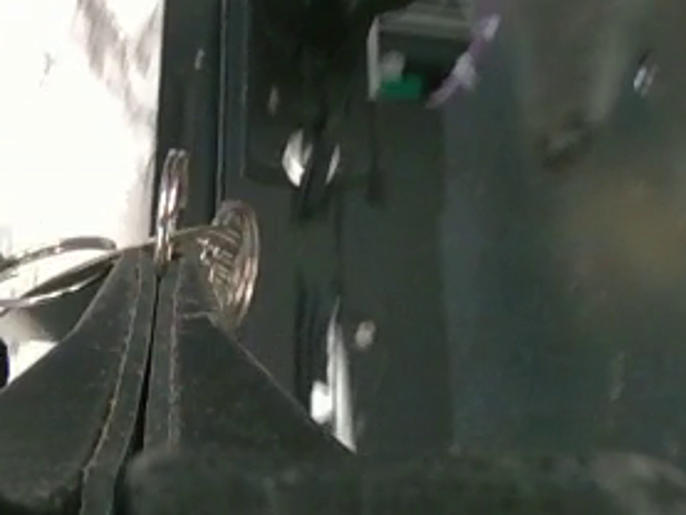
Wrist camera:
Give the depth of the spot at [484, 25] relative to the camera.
58.9 cm
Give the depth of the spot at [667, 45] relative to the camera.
63.1 cm
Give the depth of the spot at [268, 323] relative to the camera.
50.2 cm
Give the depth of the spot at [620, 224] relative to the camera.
58.5 cm
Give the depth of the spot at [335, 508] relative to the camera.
3.3 cm
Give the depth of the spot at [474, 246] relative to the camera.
55.0 cm
